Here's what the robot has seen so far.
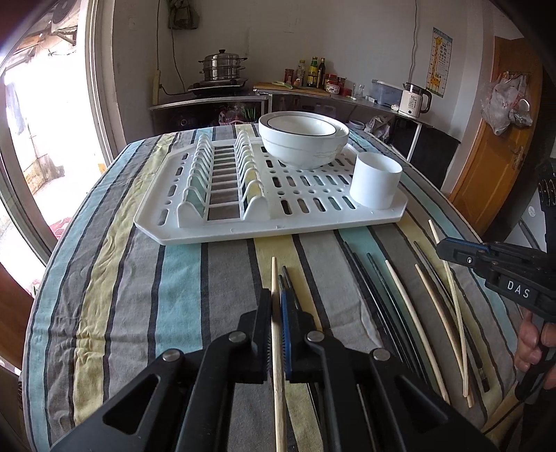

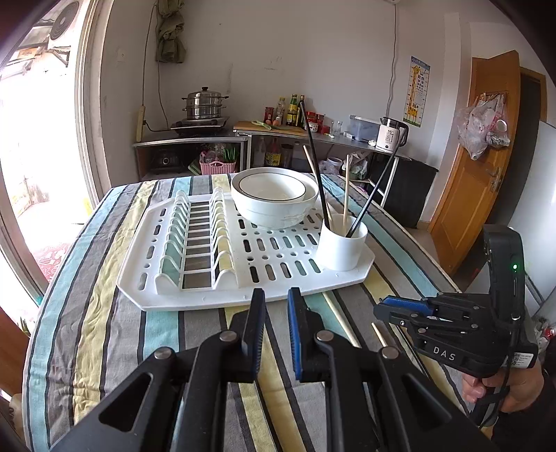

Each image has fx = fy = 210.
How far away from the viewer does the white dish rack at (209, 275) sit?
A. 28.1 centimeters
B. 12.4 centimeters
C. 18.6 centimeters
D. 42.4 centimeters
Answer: A
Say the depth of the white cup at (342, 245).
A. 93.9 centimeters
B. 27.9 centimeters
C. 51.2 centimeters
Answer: B
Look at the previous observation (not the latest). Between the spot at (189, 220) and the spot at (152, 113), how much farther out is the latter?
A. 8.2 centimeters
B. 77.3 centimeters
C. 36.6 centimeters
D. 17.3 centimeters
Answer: B
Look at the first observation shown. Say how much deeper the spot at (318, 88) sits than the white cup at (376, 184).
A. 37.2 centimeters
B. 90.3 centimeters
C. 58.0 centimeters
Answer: B
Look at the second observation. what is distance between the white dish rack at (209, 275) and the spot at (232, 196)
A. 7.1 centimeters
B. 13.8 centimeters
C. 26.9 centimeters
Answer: B
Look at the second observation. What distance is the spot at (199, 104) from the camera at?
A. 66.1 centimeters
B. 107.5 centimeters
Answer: B
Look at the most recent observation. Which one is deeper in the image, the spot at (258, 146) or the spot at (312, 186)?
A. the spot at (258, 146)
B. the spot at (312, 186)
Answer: A
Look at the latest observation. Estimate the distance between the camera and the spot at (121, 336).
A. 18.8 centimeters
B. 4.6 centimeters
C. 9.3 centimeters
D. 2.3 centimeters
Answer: A
